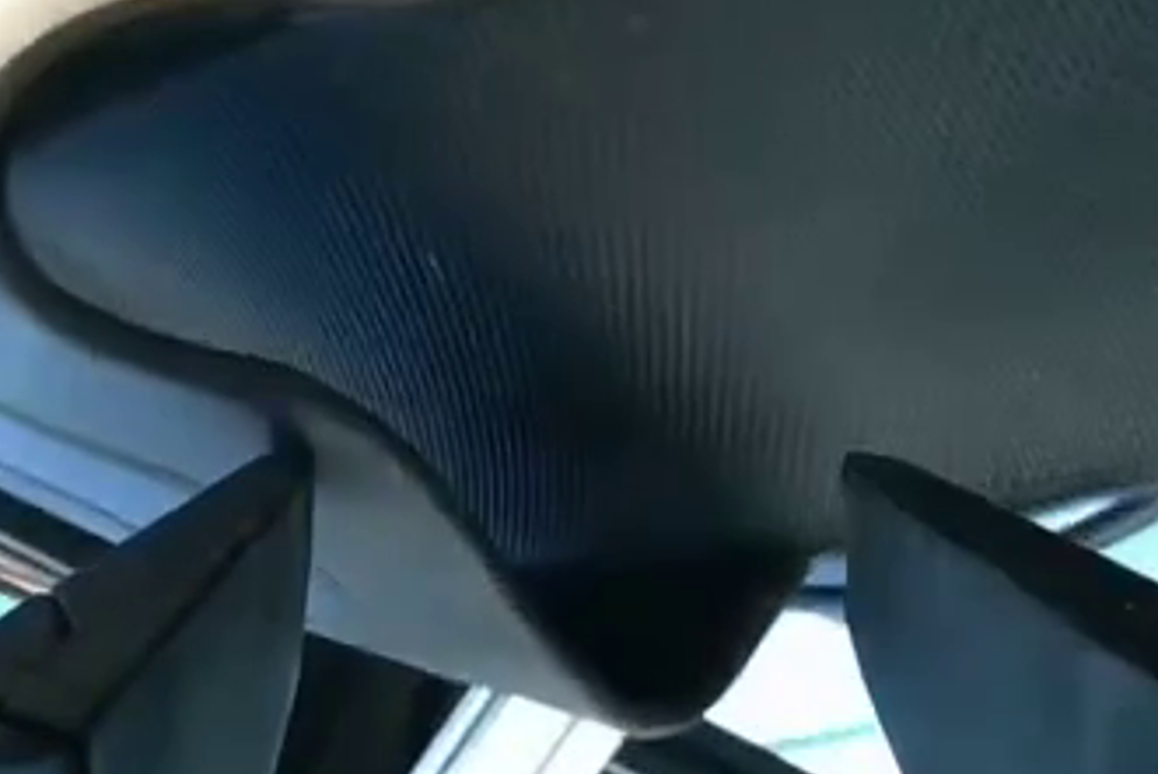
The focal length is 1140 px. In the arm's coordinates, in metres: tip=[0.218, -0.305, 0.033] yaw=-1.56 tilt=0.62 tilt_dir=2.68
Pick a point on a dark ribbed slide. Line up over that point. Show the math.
Dark ribbed slide: pixel (834, 229)
Going straight down, the gripper lands at: (651, 326)
Gap right in the image ≈ 0.015 m
Gap up in the image ≈ 0.016 m
Image right, in the arm's axes = (cos(yaw), sin(yaw)) = (cos(-1.56), sin(-1.56)) = (0.011, -1.000)
Image up, in the arm's axes = (-sin(yaw), cos(yaw)) = (1.000, 0.011)
Move = gap right × image right + gap up × image up = 0.015 × (0.011, -1.000) + 0.016 × (1.000, 0.011) = (0.016, -0.015) m
New position = tip + move = (0.218, -0.305) + (0.016, -0.015) = (0.234, -0.320) m
Length of the move = √(0.016² + (-0.015)²) = 0.022 m
Lined up to begin with (within 0.02 m)? 0.022 ≥ 0.02, so no
